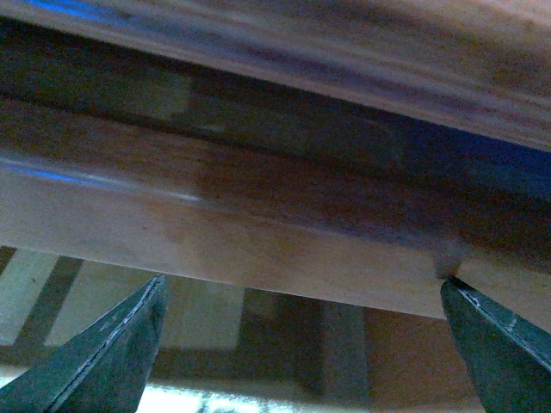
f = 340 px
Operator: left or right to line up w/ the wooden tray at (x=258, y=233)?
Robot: left
